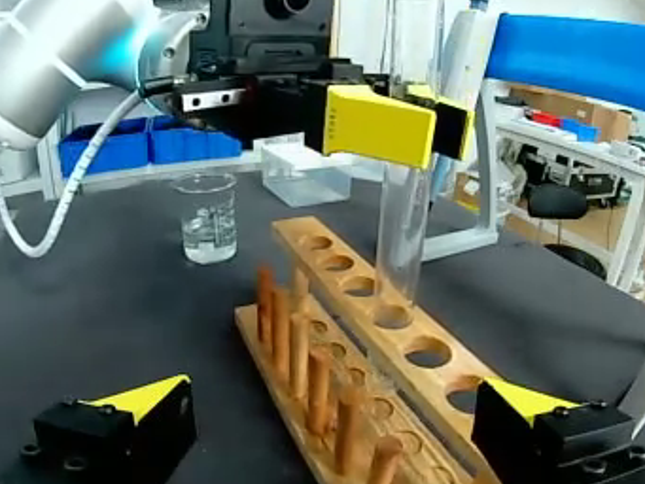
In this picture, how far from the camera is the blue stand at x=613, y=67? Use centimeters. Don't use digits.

Twenty-one centimetres.

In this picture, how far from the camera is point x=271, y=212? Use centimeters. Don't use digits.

Fifty-five centimetres.

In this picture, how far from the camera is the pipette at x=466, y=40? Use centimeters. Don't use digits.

Thirty centimetres.

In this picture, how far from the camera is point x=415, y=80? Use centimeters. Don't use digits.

Fourteen centimetres.

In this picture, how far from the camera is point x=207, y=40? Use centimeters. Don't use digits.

Twenty centimetres.

